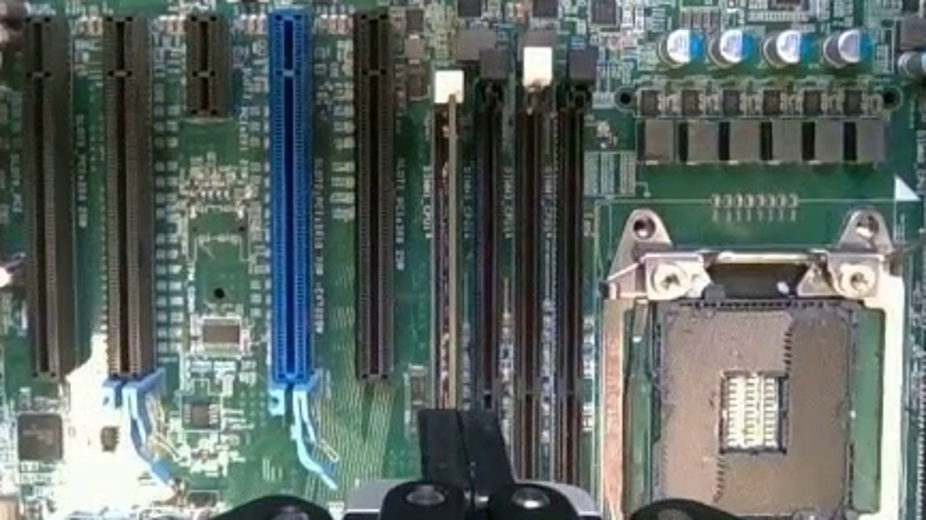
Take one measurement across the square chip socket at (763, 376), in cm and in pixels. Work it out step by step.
True size ≈ 7.2 cm
Edge pixels: (621, 375), (903, 377)
Size in pixels = √((903 - 621)² + (377 - 375)²) = 282 px
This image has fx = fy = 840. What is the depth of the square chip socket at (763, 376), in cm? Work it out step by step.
Distance from the camera = focal length × true size / size in pixels = 840 × 7.2 / 282 = 21.4 cm
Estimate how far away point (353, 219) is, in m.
0.212
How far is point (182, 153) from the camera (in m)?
0.213
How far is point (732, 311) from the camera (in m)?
0.209
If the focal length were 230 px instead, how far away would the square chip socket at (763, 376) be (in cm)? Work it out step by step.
Distance from the camera = focal length × true size / size in pixels = 230 × 7.2 / 282 = 5.9 cm
